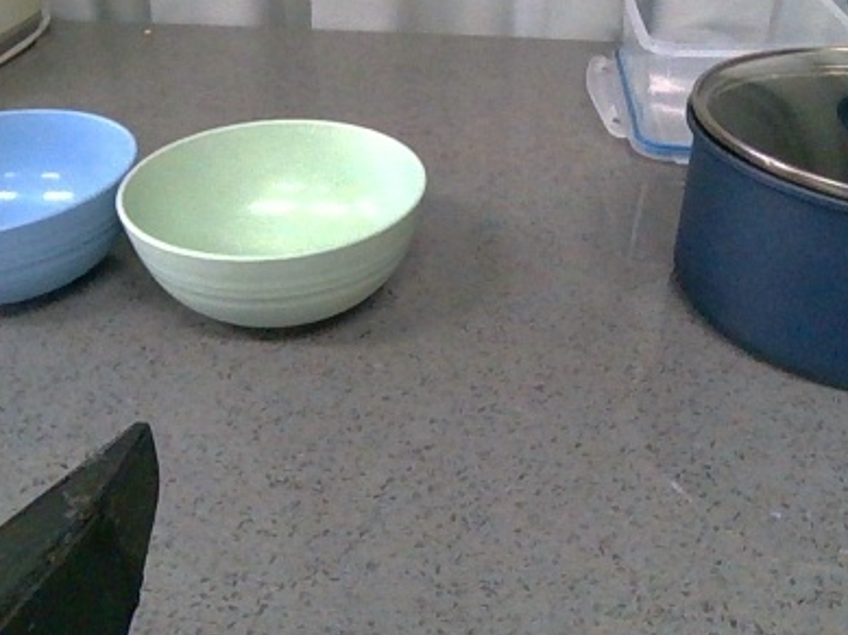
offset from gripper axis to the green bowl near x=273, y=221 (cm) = 9 to the left, 13 down
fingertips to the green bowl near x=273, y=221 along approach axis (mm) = 307
